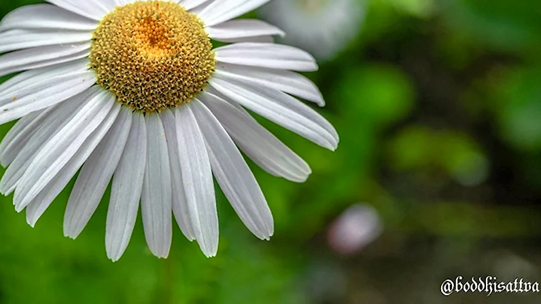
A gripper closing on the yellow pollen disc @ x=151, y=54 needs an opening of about 2 centimetres.
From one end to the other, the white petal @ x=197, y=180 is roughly 3 centimetres.
